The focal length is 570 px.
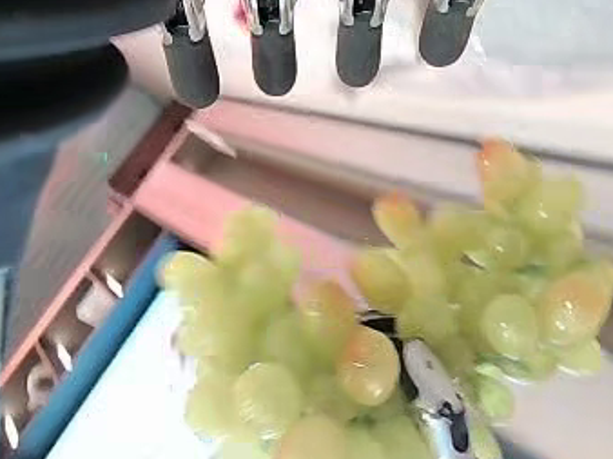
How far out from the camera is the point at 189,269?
24.2cm

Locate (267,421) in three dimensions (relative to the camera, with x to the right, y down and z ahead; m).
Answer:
(-0.014, 0.068, 0.204)

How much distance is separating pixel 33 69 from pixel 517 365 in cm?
21.6

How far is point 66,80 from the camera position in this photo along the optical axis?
2.42 inches

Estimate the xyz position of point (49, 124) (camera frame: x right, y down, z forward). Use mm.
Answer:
(-28, -11, 61)

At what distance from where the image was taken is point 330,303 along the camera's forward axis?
0.744 feet

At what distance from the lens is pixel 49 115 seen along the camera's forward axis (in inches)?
2.40

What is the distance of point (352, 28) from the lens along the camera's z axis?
17.1cm

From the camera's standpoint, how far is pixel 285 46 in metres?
0.17

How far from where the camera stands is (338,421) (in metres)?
0.21

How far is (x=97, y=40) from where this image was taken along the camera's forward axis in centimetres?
6.1

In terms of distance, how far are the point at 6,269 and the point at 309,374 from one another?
0.16 metres

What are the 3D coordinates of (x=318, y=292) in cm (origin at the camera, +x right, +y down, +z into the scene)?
(0.4, 2.5, 23.0)

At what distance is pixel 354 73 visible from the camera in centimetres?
19.1
